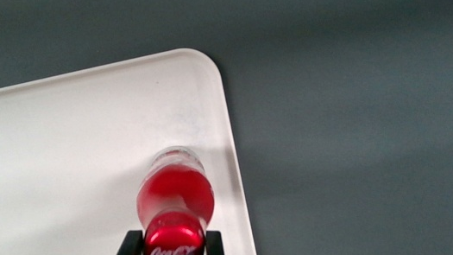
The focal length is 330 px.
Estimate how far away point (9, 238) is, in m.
0.33
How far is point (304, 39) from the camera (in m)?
0.31
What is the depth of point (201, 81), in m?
0.31
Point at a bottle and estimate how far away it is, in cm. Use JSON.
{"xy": [181, 225], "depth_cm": 13.9}
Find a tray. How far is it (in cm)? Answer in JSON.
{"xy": [28, 171], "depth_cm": 31.9}
